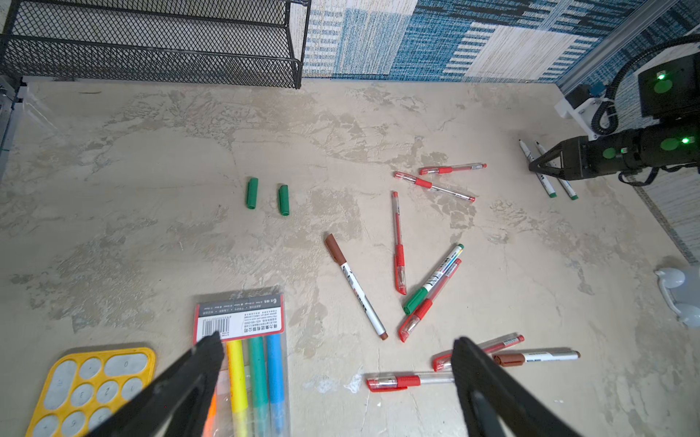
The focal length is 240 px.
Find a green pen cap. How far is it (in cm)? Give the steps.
Position in the image: (283, 196)
Edge pixels: (282, 185), (284, 216)
Apparent size = √((284 − 282)² + (216 − 185)²) = 31 px
Physical size ≈ 4.3 cm
Depth = focal length × physical size / apparent size = 240 × 4.3 / 31 = 33.3 cm
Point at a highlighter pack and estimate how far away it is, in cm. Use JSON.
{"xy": [249, 412], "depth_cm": 24.1}
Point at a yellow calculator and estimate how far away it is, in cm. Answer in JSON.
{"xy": [93, 381], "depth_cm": 22.6}
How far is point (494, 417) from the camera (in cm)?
7.9
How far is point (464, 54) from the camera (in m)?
0.539
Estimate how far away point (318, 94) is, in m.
0.455
